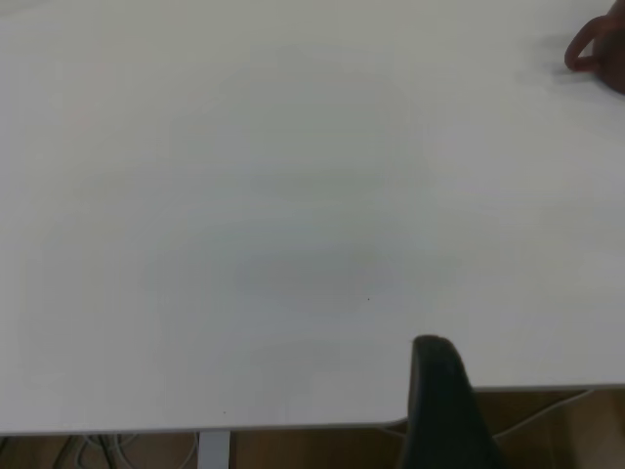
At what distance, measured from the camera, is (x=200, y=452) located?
1.255 meters

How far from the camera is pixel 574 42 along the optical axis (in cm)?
55.3

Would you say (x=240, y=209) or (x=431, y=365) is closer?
(x=431, y=365)

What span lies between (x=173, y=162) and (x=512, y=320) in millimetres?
334

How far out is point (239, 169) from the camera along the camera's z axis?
1.836 feet

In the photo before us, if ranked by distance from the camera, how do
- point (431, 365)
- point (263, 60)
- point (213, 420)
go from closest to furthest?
point (431, 365) → point (213, 420) → point (263, 60)

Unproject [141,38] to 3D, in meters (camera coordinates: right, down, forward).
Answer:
(-0.186, -0.213, 0.631)

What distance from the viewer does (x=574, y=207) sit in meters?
0.534

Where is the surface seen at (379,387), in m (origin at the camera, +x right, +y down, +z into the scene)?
(0.047, 0.115, 0.470)

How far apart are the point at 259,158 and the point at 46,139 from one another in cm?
20.6

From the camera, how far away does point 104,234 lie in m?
0.533

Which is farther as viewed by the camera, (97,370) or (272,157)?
(272,157)

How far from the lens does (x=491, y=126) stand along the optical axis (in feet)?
1.879

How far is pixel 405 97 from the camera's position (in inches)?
23.25

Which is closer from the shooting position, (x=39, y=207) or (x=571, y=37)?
(x=39, y=207)

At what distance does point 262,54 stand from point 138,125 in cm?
14.6

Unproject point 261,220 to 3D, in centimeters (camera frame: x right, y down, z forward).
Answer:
(-5.2, -1.9, 53.6)

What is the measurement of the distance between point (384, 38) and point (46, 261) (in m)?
0.392

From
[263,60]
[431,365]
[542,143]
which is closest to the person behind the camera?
[431,365]

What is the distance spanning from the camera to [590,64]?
0.584 metres

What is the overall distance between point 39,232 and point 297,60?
0.297 meters

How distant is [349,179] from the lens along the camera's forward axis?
552 mm

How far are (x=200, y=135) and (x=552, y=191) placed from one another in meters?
0.330
